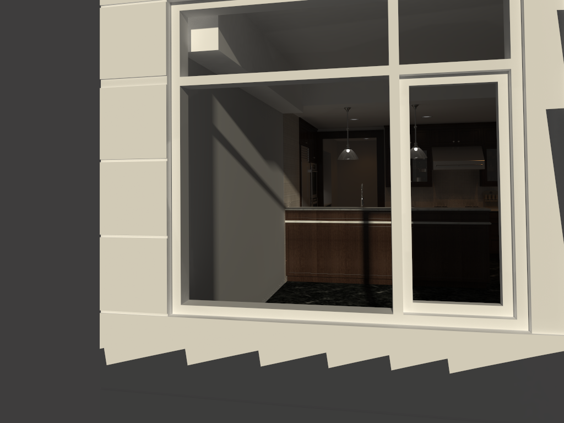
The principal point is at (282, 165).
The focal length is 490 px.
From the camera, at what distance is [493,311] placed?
10.0 feet

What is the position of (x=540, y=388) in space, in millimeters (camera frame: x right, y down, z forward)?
(1518, 1309, 2862)

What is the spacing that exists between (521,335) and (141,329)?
8.03ft

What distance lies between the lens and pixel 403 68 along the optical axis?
3.14m

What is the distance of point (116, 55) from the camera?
11.4ft

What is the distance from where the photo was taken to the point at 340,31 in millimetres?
4889

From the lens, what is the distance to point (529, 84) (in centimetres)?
294

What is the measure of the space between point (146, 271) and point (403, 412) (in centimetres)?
190

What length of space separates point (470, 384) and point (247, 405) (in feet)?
4.64

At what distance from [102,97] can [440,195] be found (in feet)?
26.0

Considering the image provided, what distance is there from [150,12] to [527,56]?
2496 millimetres

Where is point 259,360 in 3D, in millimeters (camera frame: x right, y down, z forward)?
(-150, 1279, 3191)

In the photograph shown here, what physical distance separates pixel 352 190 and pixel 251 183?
8.60 meters

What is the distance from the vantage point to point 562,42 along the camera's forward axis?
291 centimetres

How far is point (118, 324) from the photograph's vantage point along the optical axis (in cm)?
341

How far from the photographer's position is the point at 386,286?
6.85m

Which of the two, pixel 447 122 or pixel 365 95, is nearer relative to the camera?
pixel 365 95

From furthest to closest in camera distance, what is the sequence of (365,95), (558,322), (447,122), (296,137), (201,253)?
(447,122)
(296,137)
(365,95)
(201,253)
(558,322)

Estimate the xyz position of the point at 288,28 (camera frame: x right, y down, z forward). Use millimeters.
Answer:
(68, -1344, 4783)

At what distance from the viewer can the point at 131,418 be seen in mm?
3372

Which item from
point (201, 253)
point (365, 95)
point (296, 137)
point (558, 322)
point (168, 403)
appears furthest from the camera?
point (296, 137)

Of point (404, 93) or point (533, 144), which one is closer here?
point (533, 144)

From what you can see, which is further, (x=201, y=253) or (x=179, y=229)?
(x=201, y=253)
